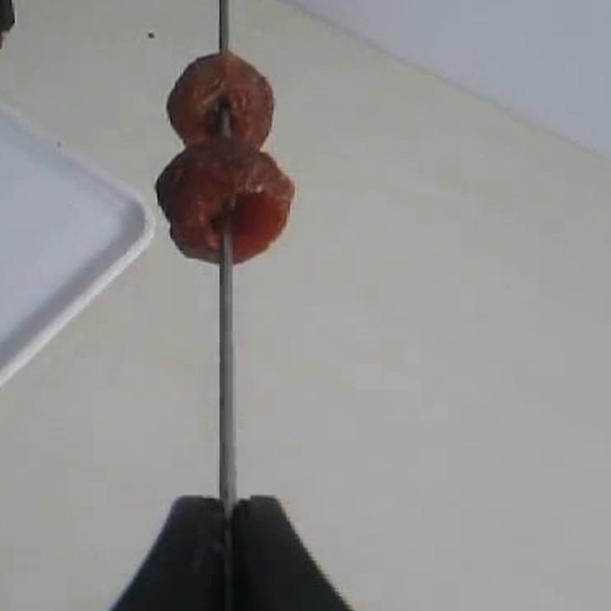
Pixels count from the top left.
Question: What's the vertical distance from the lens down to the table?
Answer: The camera is 363 millimetres above the table.

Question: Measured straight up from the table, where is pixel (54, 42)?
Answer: Pixel (54, 42) is 0 millimetres above the table.

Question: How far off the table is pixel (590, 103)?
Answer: Relative to the table, the height of pixel (590, 103) is 35 millimetres.

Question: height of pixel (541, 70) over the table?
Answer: Relative to the table, the height of pixel (541, 70) is 40 millimetres.

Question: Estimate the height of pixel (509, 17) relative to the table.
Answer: Measured up from the table, pixel (509, 17) is at 65 millimetres.

